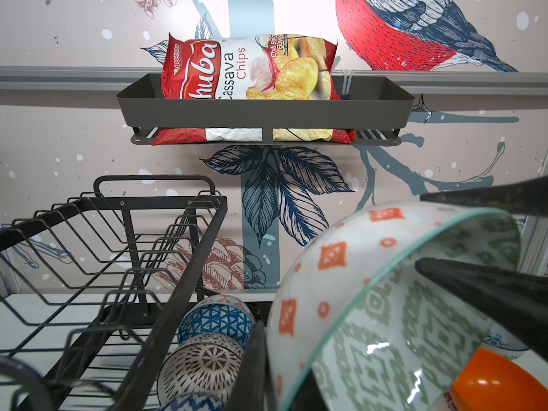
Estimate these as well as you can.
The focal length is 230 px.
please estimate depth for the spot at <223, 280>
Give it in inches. 22.3
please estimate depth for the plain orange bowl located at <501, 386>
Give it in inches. 12.6
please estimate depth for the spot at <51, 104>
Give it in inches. 17.4
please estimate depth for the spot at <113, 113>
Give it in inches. 17.9
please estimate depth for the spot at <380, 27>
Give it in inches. 16.6
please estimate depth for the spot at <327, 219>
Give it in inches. 21.0
